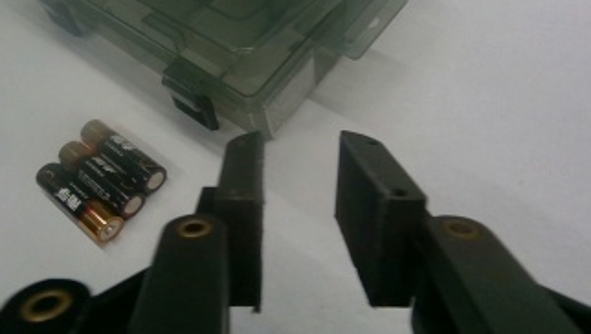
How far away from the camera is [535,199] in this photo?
17.1 cm

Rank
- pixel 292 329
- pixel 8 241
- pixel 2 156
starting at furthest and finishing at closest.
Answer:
pixel 2 156, pixel 8 241, pixel 292 329

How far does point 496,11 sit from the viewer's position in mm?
213

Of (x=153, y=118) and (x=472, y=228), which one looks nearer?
(x=472, y=228)

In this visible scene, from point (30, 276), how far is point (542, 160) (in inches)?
9.08

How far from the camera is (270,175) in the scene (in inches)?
7.27

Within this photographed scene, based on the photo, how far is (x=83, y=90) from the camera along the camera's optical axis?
0.712 ft

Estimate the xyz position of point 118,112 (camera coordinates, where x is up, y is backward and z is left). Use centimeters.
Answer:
(2.9, -20.8, 9.6)

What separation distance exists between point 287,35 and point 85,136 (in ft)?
0.374

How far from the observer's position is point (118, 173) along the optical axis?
7.01 inches

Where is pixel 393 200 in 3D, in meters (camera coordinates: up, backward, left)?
(-0.006, -0.075, -0.018)

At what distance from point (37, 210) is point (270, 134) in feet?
0.396

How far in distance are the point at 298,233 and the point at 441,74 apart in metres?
0.106

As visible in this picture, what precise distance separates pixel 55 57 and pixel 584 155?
280 millimetres

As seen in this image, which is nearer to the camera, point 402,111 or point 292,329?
point 292,329

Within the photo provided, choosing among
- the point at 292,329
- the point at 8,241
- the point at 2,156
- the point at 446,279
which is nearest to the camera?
the point at 446,279

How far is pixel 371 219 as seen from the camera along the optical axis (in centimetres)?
8.0

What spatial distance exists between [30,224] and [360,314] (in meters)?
0.158

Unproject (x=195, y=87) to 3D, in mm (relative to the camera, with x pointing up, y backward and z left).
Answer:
(35, -170, 44)

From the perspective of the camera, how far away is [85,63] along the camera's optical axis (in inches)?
8.88

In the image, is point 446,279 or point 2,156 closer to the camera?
point 446,279

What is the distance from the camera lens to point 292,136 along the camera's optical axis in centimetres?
19.2

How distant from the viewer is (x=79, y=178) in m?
0.177
